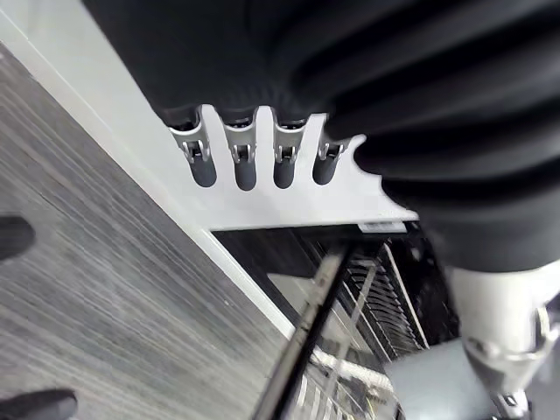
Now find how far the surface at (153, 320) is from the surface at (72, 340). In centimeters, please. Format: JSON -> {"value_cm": 15.2}
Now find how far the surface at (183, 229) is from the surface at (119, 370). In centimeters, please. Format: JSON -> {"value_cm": 33.2}
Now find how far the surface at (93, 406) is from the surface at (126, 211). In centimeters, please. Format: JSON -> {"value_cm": 39.9}
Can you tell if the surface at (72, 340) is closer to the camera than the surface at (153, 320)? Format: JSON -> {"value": true}
